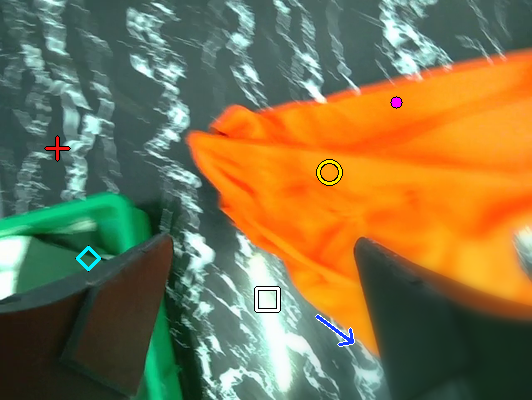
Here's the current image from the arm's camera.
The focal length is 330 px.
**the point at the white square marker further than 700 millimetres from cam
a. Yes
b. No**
b

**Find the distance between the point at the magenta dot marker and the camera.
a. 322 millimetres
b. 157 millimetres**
a

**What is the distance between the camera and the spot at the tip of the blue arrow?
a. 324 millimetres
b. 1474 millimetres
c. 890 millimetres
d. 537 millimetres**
a

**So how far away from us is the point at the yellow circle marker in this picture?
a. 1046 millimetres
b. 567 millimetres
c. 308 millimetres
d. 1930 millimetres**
c

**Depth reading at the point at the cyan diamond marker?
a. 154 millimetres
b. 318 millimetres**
b

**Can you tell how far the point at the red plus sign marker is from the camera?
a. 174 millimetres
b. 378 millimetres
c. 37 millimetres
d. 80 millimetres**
b

